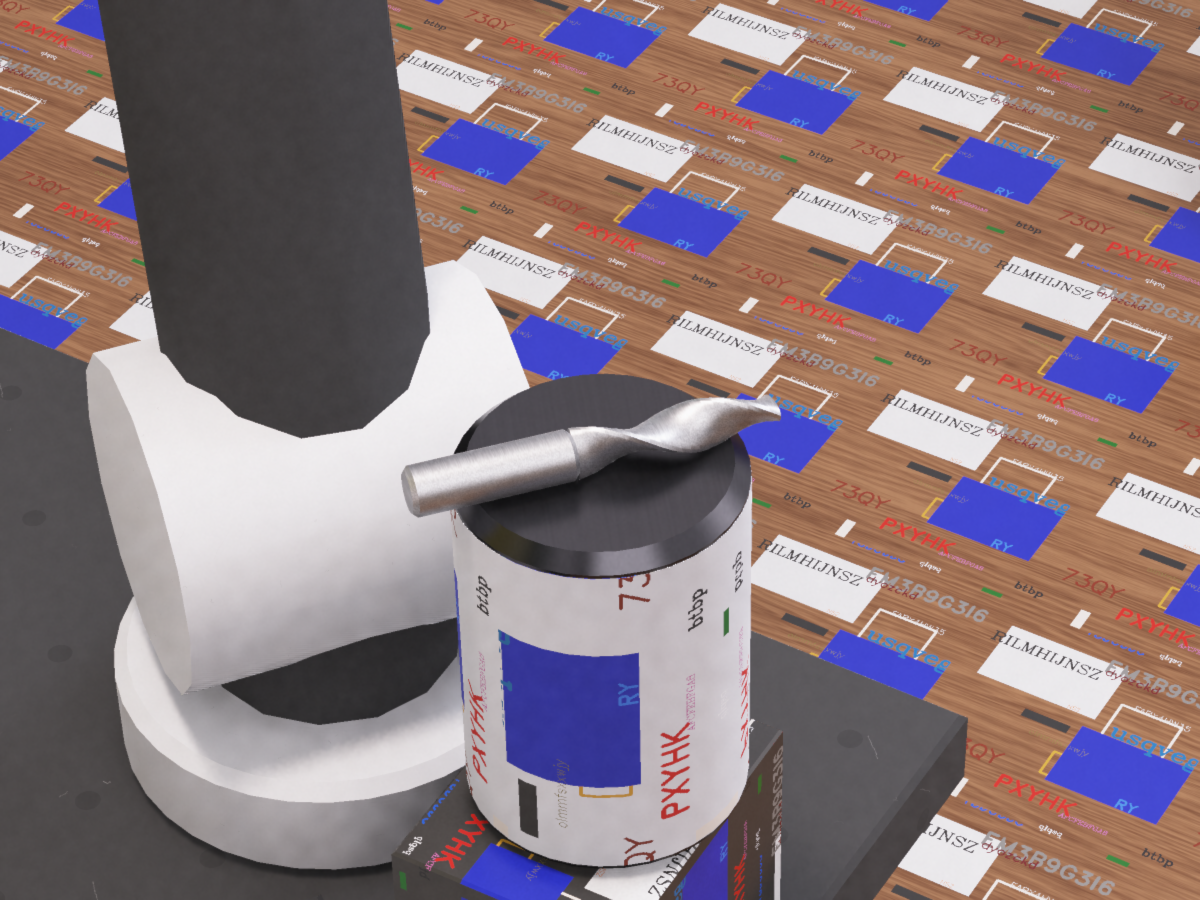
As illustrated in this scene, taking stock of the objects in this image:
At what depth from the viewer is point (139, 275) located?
7.989 ft

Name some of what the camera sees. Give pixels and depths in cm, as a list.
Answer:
- can (606,636): 90.2 cm

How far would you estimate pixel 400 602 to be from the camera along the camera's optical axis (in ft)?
3.331

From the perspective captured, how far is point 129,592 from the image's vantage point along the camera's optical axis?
1144 mm

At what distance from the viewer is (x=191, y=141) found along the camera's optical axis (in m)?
0.952

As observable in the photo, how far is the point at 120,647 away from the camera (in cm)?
107.8

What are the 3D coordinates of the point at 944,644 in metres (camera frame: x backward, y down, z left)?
(-2.163, 0.112, -0.199)

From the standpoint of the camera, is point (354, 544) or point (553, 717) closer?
point (553, 717)

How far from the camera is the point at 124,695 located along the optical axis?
41.93 inches

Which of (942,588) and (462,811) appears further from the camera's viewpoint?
(942,588)

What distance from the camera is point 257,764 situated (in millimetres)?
1039

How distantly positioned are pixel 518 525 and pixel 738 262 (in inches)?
60.94

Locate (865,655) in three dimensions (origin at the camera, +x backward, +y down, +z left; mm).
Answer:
(-2157, 118, -153)

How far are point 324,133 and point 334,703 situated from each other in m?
0.177

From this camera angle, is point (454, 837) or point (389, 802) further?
point (389, 802)

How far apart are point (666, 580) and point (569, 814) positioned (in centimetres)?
8.2

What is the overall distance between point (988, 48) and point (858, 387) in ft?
1.246

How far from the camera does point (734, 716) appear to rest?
0.947 m
